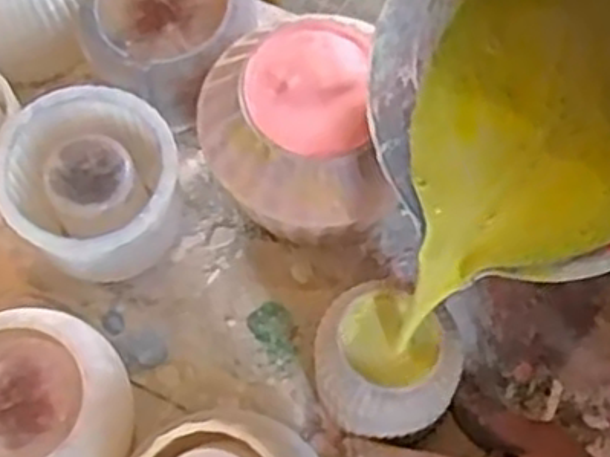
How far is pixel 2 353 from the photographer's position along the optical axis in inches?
19.03

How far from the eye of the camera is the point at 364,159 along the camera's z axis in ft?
1.624

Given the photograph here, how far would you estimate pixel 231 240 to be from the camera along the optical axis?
58.7 cm

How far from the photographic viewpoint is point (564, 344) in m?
0.559

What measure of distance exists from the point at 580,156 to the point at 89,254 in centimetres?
25.1

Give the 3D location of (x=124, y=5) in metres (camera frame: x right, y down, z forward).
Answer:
(-0.106, -0.131, 0.577)

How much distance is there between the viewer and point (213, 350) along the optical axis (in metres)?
0.560

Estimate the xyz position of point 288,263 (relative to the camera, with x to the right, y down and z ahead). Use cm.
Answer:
(-1.0, 2.2, 58.1)

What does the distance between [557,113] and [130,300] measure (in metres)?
0.267

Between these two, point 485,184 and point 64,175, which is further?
point 64,175

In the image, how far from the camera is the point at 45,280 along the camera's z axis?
579 millimetres

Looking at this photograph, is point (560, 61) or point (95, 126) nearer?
point (560, 61)

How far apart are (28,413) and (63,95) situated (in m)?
0.176

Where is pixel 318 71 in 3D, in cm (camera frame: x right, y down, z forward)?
(0.7, -8.2, 50.8)

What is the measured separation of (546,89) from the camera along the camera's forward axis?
0.470m

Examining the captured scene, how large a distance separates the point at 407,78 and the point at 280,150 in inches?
3.03

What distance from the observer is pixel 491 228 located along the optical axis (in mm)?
440

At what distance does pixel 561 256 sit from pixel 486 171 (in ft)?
0.178

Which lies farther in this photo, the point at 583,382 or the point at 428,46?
the point at 583,382

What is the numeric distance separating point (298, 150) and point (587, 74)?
14.6 cm

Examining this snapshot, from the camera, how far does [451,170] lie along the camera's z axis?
454mm
